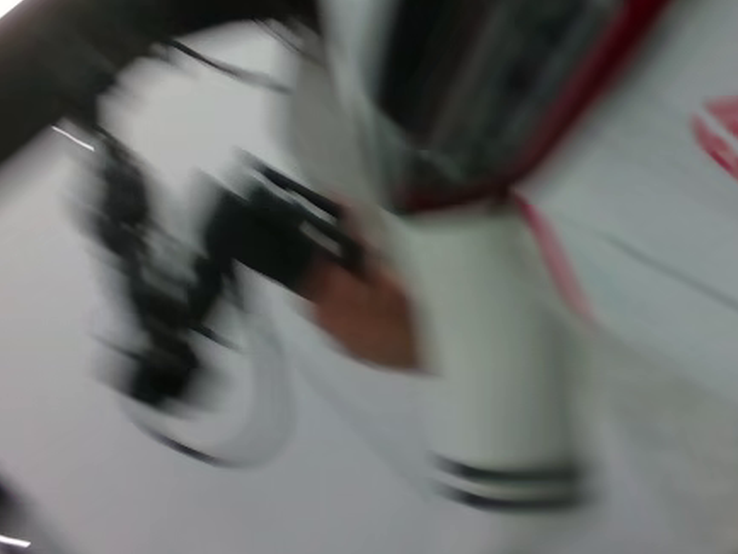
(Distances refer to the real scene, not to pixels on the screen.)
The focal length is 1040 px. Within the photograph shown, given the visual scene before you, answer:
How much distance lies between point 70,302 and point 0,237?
129 millimetres

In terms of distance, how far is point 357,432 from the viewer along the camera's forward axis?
4.570 feet

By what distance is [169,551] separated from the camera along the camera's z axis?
1298 millimetres

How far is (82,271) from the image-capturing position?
4.607ft

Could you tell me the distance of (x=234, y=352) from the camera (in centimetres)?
140.0

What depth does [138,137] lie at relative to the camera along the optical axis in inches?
56.36

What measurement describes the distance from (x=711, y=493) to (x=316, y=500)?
2.096ft

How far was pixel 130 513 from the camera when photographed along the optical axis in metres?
1.307

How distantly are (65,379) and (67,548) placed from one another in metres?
0.213

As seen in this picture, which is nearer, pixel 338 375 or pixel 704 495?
pixel 704 495

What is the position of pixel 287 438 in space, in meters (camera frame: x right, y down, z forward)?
(-0.108, 0.215, 1.372)

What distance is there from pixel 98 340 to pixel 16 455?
0.577 ft

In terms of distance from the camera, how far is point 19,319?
1.372 metres

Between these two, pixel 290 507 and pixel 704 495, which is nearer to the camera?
pixel 704 495

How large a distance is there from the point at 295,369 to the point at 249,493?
17.7cm

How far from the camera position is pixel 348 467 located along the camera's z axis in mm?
1373

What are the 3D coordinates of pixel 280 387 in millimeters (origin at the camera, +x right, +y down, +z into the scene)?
(-119, 149, 1395)

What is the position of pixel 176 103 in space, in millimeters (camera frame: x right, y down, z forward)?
(-265, -240, 1445)

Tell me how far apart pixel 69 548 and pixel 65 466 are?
0.101 metres

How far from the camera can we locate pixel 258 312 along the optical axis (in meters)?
1.431
